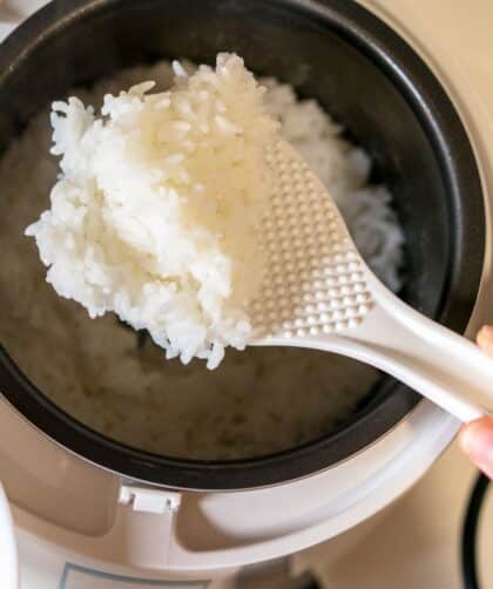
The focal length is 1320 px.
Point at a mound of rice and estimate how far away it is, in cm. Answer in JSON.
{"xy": [162, 207], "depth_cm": 42.4}
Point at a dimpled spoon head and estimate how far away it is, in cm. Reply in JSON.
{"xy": [305, 257], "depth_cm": 45.6}
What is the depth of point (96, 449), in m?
0.426
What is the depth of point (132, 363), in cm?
51.3
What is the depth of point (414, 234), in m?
0.524
